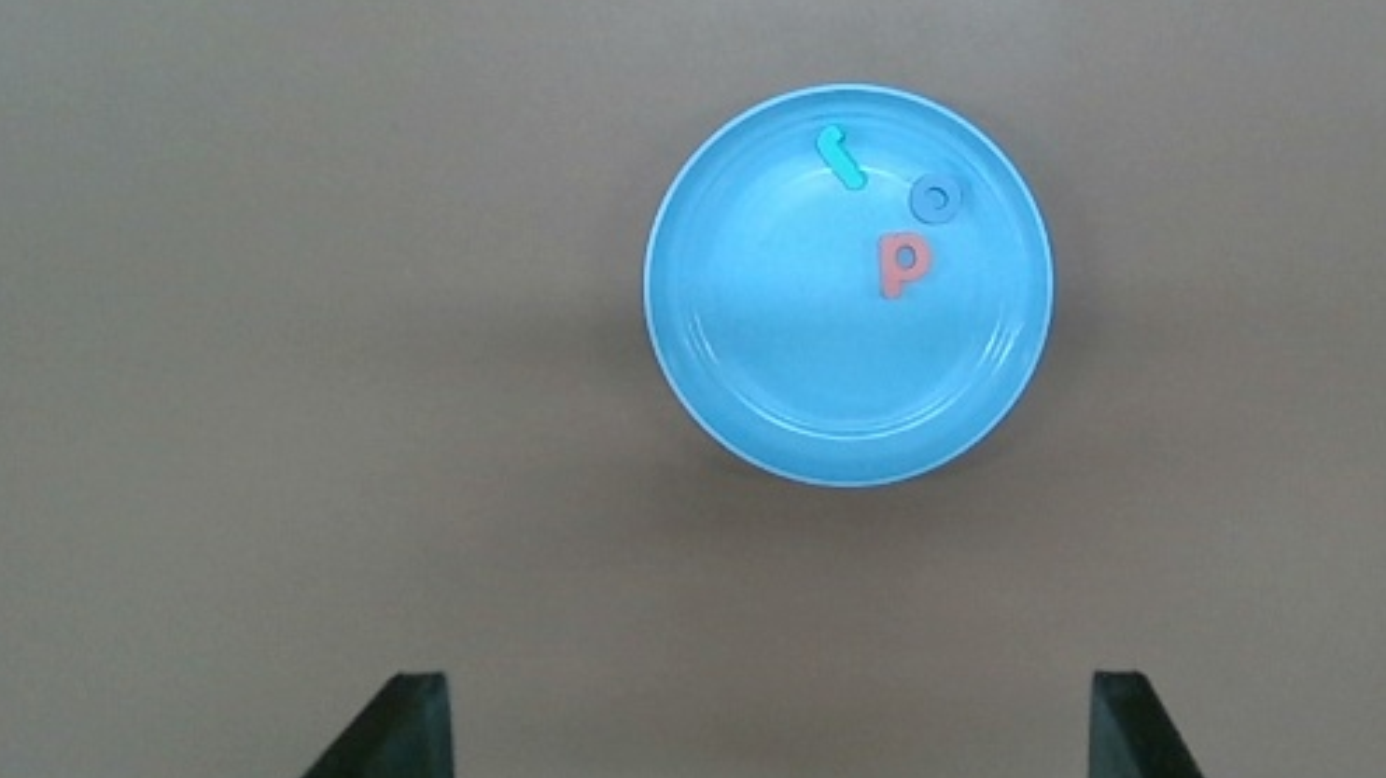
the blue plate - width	19.7 cm
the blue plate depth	54.1 cm
